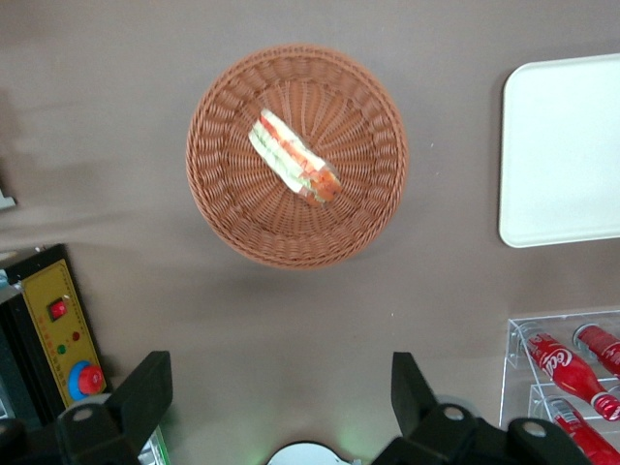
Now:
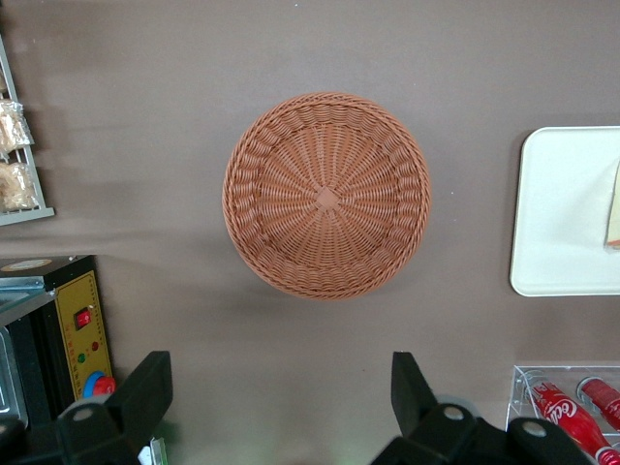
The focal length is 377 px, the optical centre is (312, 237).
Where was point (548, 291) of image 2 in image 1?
[540, 240]
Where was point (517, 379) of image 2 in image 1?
[512, 332]
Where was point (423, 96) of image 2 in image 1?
[393, 41]
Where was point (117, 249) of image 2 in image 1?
[87, 235]
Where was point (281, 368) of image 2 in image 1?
[270, 342]
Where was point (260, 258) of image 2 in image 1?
[234, 231]
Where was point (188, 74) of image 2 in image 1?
[136, 38]
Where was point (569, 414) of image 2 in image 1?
[564, 363]
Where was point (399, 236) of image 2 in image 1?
[378, 196]
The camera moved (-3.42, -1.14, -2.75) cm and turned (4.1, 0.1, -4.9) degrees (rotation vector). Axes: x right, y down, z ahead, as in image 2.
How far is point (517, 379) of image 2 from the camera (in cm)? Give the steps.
In image 1: (512, 332)
Lens distortion: small
Corrected for the turn = (512, 332) rotated by (-4.1, -0.1, 4.9) degrees = (505, 378)
Parallax in x = 505 - 517 = -12 px
Pixels from centre = 505 - 312 = 193 px
Depth = (focal length · move right - pixels from centre · move ahead) / parallax = (377 · (-3.42) - 193 · (-2.75)) / (-12) = (-1289.34 - (-530.75)) / (-12) = -758.59 / (-12) = 63.2 cm
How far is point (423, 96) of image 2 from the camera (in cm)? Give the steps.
In image 1: (393, 41)
Lens distortion: small
Corrected for the turn = (393, 41) rotated by (-4.1, -0.1, 4.9) degrees = (404, 81)
Parallax in x = 404 - 423 = -19 px
Pixels from centre = 404 - 312 = 92 px
Depth = (focal length · move right - pixels from centre · move ahead) / parallax = (377 · (-3.42) - 92 · (-2.75)) / (-19) = (-1289.34 - (-253)) / (-19) = -1036.34 / (-19) = 54.5 cm
